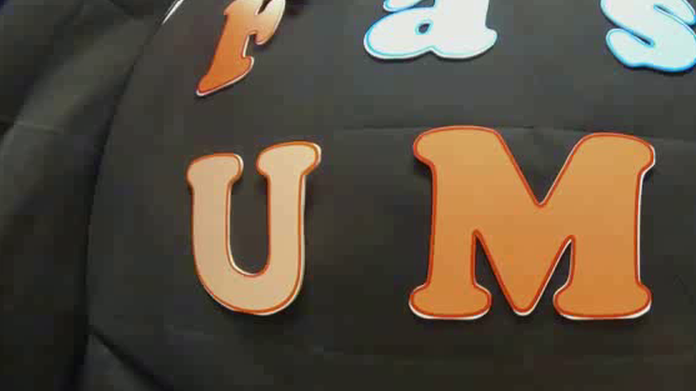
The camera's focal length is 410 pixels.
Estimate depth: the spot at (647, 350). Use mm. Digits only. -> 455
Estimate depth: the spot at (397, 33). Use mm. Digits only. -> 733
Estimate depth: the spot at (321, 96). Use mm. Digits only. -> 760
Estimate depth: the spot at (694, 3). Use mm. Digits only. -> 529
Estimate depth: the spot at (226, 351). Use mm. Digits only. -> 734
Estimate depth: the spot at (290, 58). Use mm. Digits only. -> 811
